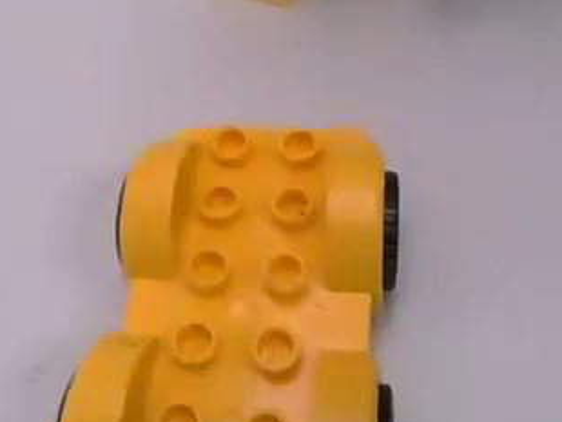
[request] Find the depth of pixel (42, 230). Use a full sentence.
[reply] Relative to the camera, pixel (42, 230) sits at a depth of 18.7cm.
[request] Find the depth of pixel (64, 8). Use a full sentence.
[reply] Relative to the camera, pixel (64, 8) sits at a depth of 23.2cm.
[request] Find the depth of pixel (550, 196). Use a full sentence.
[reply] Relative to the camera, pixel (550, 196) sits at a depth of 17.8cm.
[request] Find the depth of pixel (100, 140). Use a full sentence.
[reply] Relative to the camera, pixel (100, 140) sits at a depth of 20.0cm.
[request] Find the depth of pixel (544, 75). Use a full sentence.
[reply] Relative to the camera, pixel (544, 75) sits at a depth of 19.8cm.
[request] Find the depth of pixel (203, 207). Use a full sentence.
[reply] Relative to the camera, pixel (203, 207) sits at a depth of 15.6cm.
